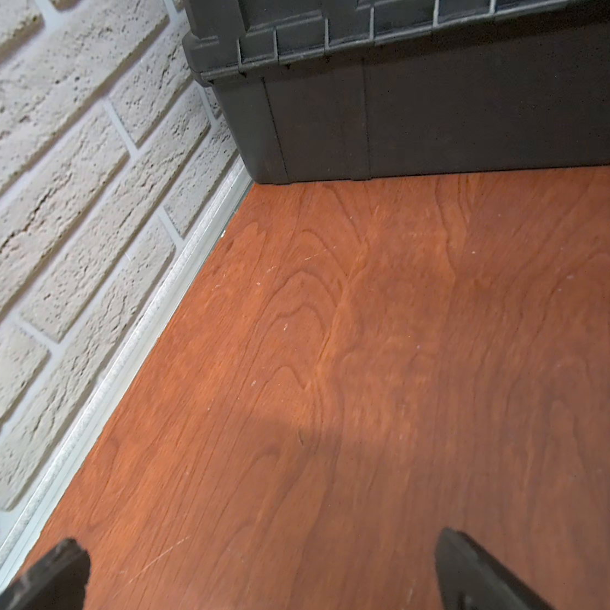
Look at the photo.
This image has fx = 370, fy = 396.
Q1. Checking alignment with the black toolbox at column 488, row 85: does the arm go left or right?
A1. Right

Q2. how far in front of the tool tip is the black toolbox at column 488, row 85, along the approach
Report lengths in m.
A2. 0.196 meters

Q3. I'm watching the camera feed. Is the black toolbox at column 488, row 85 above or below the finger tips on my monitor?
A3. Above

